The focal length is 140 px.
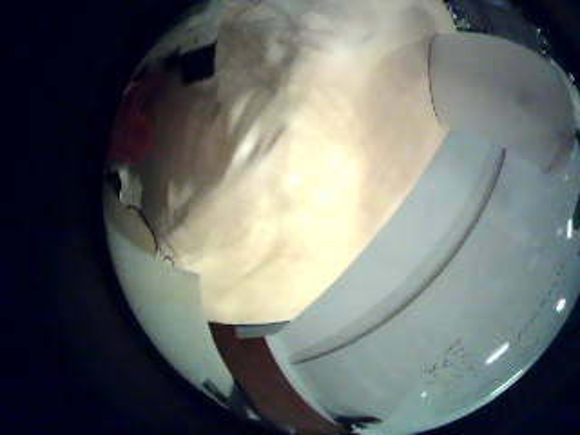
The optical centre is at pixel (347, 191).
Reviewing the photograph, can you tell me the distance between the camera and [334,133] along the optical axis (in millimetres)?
107

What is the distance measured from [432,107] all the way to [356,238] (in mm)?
233

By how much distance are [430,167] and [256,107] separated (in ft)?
2.473

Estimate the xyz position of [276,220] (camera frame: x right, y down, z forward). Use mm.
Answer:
(-65, 26, 114)

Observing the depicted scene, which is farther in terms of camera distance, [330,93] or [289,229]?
[289,229]

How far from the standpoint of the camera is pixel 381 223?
229 millimetres

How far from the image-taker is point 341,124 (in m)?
0.106

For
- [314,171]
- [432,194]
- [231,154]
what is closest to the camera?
[231,154]

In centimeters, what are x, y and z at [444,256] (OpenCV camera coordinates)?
(42.1, 28.2, 47.5)

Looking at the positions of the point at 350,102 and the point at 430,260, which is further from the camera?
the point at 430,260

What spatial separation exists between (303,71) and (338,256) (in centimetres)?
22.6

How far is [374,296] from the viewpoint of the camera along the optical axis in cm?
57.0

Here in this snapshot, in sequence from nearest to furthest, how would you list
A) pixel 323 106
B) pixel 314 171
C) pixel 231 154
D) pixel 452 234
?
1. pixel 231 154
2. pixel 323 106
3. pixel 314 171
4. pixel 452 234

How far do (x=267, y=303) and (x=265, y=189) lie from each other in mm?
217

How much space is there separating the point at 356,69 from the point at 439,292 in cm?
72.5

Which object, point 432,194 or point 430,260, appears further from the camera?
point 432,194

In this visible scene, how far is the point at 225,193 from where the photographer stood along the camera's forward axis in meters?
0.078

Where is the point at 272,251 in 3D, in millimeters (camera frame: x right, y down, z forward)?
(-80, 64, 127)

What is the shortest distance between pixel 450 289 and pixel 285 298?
2.012 ft

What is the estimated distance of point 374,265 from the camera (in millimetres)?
634

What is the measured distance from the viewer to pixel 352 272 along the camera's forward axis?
26.78 inches

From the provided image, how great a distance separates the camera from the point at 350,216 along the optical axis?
170 mm

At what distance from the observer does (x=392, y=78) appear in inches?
4.23
